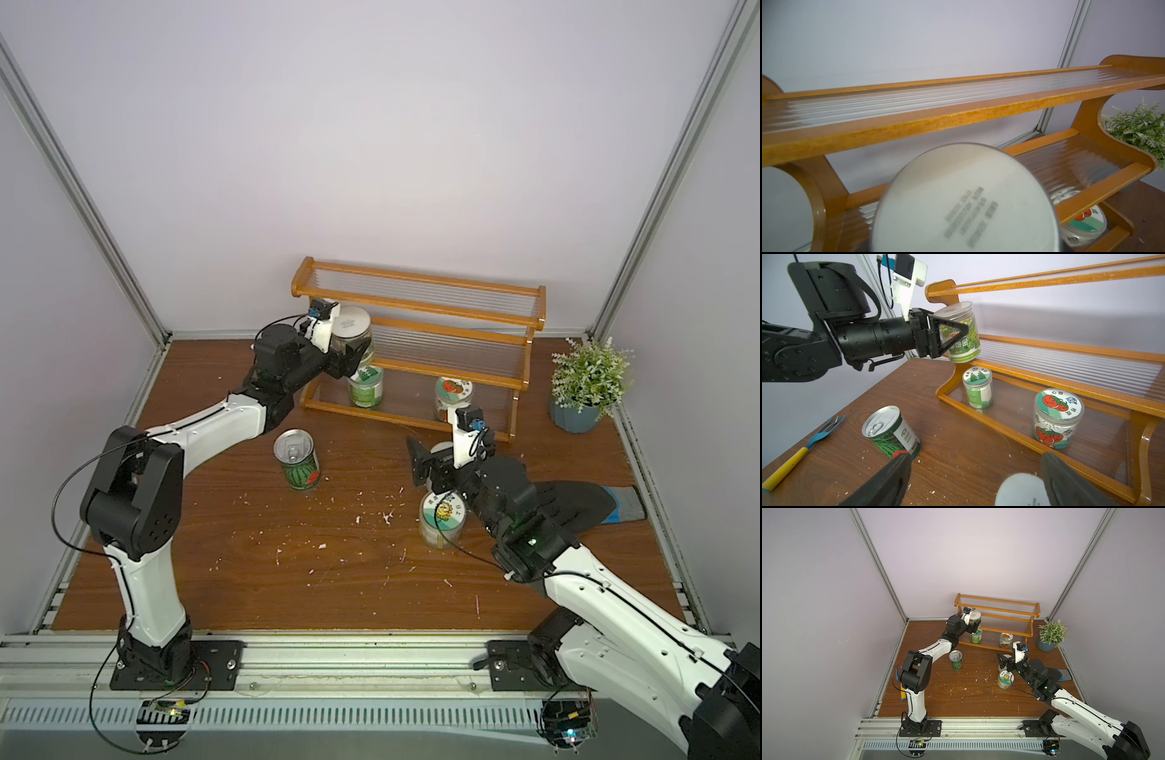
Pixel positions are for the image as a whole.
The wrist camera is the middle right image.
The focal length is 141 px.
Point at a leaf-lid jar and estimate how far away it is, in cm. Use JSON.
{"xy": [977, 389], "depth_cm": 37.4}
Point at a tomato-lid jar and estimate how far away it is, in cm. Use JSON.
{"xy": [1056, 420], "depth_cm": 25.2}
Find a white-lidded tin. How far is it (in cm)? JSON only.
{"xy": [1019, 490], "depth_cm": 18.7}
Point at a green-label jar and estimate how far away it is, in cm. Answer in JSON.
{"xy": [970, 345], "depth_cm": 30.5}
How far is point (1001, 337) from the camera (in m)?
0.410
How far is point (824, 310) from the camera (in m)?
0.190
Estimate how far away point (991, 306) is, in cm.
49.8
